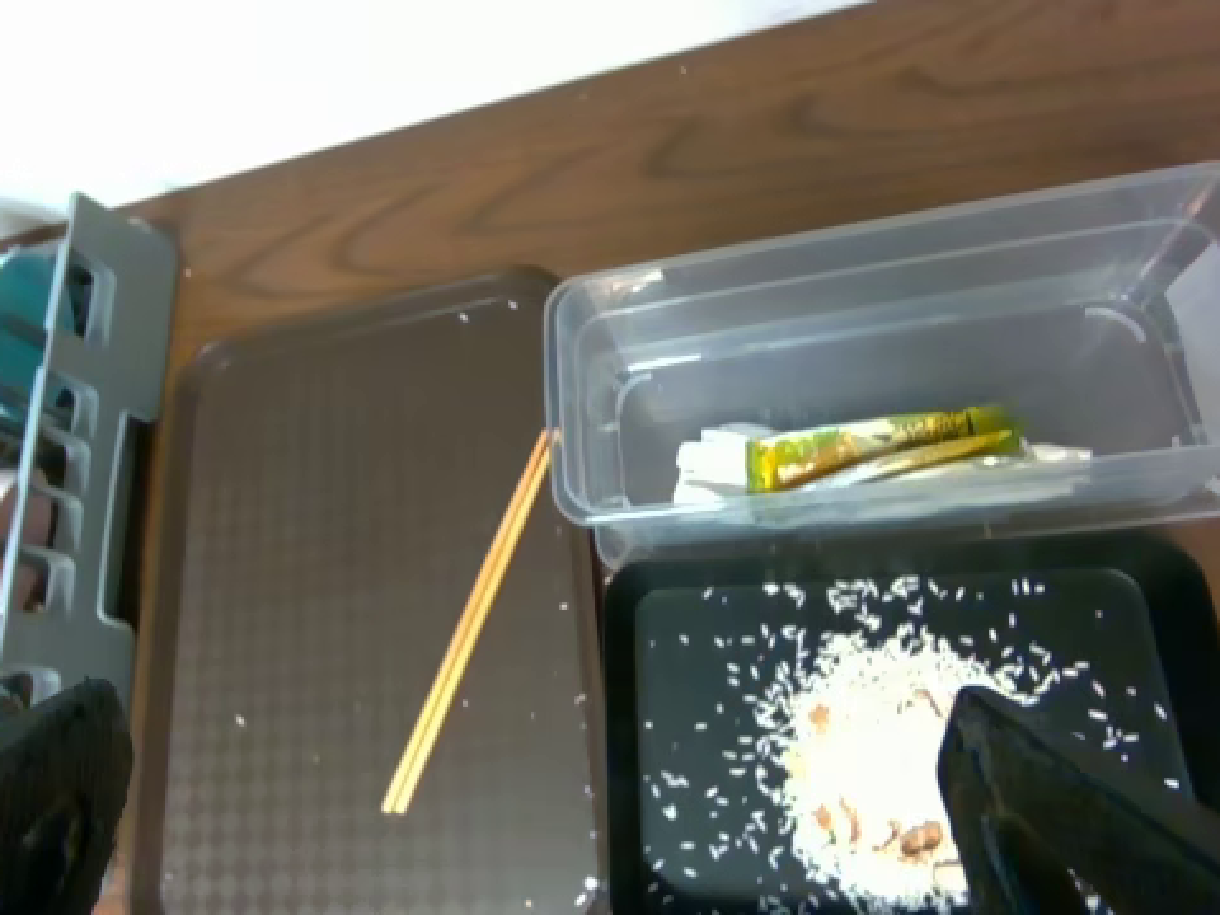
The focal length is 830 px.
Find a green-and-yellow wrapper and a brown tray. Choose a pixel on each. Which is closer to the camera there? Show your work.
Green-and-yellow wrapper: at (794, 458), depth ≈ 42.8 cm
Brown tray: at (359, 418), depth ≈ 56.1 cm
Comparison: 42.8 < 56.1
Answer: green-and-yellow wrapper
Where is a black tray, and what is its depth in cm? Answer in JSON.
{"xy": [1122, 573], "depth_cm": 39.5}
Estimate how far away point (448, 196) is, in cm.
60.4
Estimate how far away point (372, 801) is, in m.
0.470
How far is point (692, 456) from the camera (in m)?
0.456
